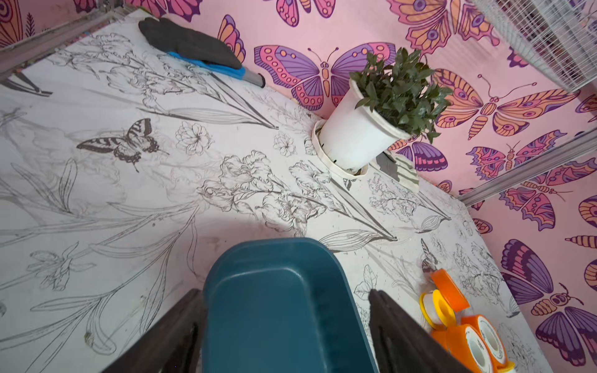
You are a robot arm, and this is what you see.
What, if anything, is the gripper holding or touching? The dark fingers are on either side of the teal bin, but it is not clear whether they are touching it.
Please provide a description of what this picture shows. The picture shows a teal bin, a leafy plant in a white pot and some orange and yellow items on a surface with a floral pattern, beside a pink wall covering decorated with butterflies.
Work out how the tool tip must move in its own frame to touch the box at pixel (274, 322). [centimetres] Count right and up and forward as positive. (-1.6, -15.9, +8.7)
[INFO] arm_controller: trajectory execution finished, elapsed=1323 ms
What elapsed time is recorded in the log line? 1323 ms
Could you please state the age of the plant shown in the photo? The photo does not show its age.
